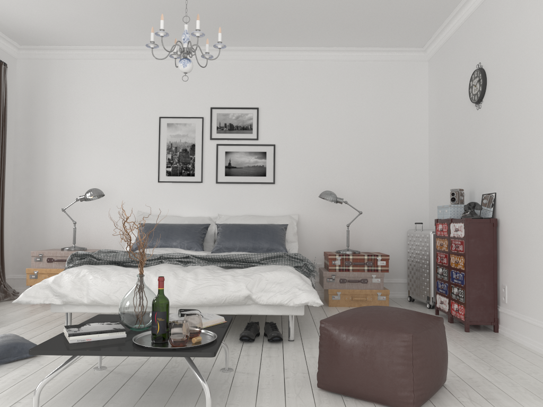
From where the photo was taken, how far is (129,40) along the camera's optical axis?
557 centimetres

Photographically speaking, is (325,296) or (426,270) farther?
(325,296)

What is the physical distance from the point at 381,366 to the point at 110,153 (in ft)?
15.0

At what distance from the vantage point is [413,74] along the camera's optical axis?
19.0 ft

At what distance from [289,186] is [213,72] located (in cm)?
170

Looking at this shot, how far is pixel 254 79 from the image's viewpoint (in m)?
5.81

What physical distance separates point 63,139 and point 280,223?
288 cm

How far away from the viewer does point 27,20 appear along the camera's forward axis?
5.06 m

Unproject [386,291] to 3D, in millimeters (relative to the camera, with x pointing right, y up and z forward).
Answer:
(1218, -933, 4967)

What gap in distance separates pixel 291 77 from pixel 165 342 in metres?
4.30

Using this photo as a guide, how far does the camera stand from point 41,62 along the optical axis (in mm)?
5850

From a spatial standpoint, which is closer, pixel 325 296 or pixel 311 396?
pixel 311 396

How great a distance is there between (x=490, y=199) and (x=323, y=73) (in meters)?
2.66

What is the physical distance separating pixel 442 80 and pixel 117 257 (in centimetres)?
393

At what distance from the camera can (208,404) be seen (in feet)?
6.68

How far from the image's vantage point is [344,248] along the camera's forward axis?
571 cm

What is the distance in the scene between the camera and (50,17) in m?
4.97

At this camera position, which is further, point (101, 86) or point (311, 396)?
point (101, 86)

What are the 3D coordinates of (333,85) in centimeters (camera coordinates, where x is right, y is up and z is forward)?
(77, 145, 579)

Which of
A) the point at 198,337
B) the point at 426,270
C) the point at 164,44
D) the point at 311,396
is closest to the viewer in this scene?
the point at 198,337

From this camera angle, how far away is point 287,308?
3.42m

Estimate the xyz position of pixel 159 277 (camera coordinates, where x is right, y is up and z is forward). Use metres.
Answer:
(-0.53, -0.35, 2.21)

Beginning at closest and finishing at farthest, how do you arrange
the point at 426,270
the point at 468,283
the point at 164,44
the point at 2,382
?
the point at 2,382 → the point at 468,283 → the point at 426,270 → the point at 164,44
